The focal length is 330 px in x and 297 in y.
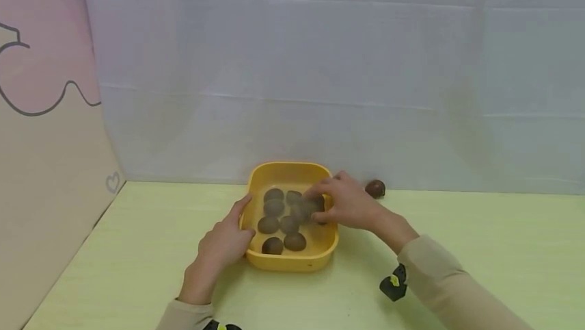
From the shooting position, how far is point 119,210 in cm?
72.4

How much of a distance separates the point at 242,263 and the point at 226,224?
100mm

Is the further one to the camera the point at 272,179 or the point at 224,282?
the point at 272,179

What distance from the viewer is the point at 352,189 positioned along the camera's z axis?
504 mm

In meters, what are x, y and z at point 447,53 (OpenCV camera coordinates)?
(0.259, -0.206, 0.540)

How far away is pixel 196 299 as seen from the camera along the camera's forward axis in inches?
16.70

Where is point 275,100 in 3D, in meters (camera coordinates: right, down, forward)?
(-0.032, -0.133, 0.603)

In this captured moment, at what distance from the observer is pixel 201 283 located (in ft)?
1.43

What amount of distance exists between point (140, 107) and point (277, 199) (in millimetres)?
335

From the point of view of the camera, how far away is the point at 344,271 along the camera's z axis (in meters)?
0.55

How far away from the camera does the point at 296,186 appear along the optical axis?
67.7 cm

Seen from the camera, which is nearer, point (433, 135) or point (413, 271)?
point (413, 271)

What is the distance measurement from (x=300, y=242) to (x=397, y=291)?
0.594 ft

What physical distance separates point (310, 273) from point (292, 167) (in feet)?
0.72

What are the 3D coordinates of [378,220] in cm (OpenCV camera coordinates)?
(11.9, 8.5, 47.2)

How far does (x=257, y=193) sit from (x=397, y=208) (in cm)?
27.5

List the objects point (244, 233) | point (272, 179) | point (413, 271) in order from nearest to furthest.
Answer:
point (413, 271) → point (244, 233) → point (272, 179)

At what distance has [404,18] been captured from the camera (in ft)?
1.65

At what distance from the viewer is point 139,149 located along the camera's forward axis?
0.66 m

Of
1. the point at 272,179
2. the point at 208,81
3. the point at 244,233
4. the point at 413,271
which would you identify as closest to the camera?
the point at 413,271

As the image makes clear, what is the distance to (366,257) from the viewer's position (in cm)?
55.8

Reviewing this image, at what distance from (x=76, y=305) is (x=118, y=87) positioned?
40.8 cm
